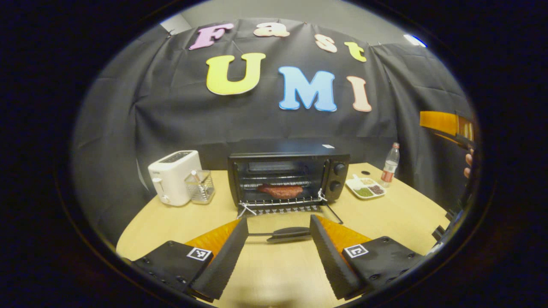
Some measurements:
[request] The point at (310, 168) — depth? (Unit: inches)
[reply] 20.0 inches.
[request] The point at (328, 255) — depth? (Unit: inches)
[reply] 2.7 inches.
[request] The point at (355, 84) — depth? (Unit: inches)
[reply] 27.5 inches.
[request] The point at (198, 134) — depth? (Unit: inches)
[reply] 25.0 inches.
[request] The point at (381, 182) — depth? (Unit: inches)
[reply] 19.3 inches.
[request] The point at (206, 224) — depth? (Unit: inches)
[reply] 12.7 inches.
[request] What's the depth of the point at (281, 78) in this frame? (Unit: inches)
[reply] 25.2 inches.
